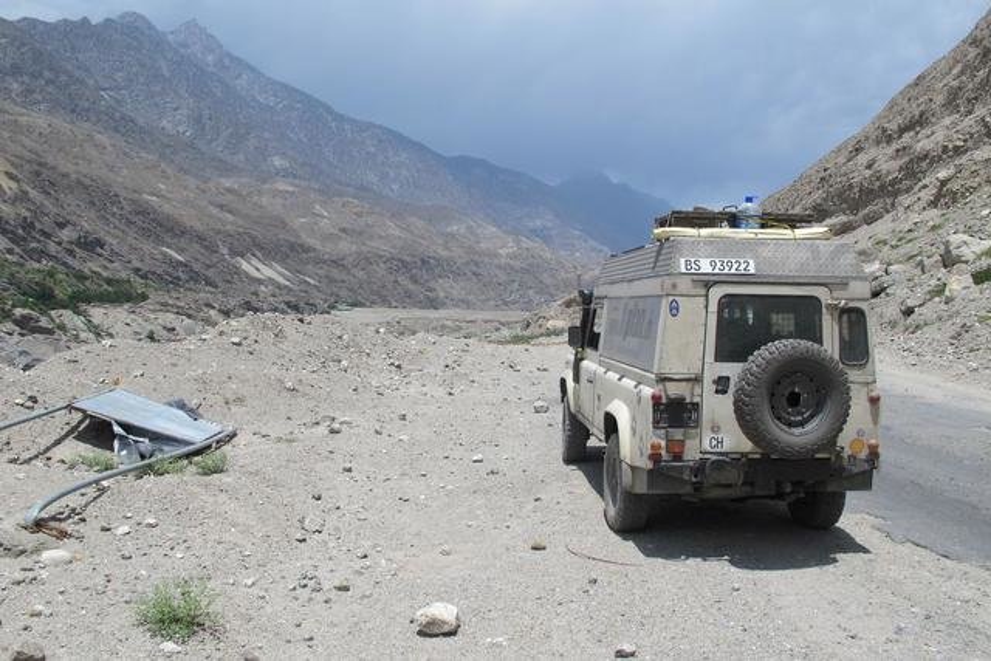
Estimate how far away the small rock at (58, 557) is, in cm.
688.7
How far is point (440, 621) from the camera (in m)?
5.930
